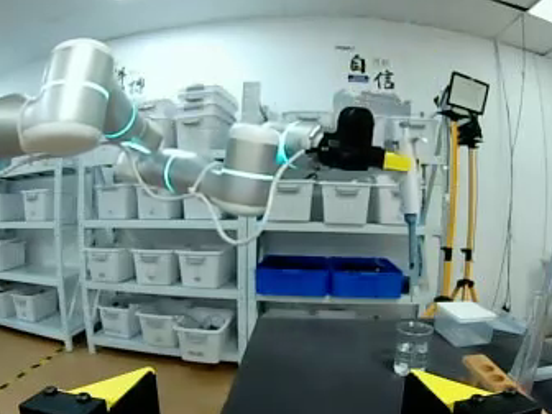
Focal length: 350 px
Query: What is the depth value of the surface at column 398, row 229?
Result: The camera is 188.1 cm from the surface at column 398, row 229.
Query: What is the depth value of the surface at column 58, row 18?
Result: The camera is 218.8 cm from the surface at column 58, row 18.
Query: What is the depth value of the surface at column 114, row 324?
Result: The camera is 215.4 cm from the surface at column 114, row 324.
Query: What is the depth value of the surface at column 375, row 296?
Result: The camera is 186.6 cm from the surface at column 375, row 296.
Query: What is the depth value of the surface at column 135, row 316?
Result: The camera is 219.2 cm from the surface at column 135, row 316.
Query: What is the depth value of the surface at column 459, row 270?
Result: The camera is 233.9 cm from the surface at column 459, row 270.
